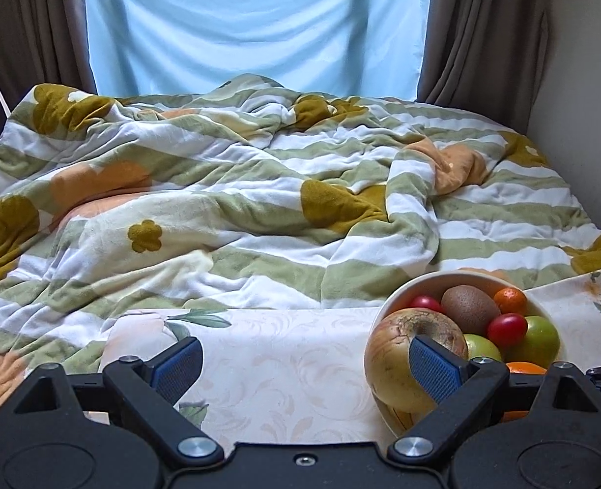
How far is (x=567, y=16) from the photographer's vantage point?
791 mm

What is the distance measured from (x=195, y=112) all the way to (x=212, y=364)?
77.0 centimetres

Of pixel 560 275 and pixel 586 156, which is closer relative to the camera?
pixel 560 275

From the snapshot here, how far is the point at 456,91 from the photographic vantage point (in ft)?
3.951

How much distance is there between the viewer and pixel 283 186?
692 mm

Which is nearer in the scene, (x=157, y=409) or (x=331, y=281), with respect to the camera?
(x=157, y=409)

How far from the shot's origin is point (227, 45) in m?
1.206

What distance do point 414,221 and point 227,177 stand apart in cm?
38.9

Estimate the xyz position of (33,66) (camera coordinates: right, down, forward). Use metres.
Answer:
(-0.952, -0.644, 0.932)

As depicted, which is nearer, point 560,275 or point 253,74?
point 560,275

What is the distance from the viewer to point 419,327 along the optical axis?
21.9 cm

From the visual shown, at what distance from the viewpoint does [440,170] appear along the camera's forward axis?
2.611 ft

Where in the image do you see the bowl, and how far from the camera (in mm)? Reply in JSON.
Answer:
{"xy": [408, 291], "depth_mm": 307}

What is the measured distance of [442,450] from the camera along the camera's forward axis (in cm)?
5.9

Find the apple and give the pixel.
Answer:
[403, 357]

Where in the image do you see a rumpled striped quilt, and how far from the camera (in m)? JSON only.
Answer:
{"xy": [231, 220], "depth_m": 0.663}

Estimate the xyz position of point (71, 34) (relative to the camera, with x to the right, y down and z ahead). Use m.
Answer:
(-0.790, -0.733, 0.927)

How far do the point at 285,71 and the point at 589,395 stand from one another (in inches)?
55.67

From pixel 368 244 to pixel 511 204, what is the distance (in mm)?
443

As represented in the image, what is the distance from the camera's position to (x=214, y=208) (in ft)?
2.161
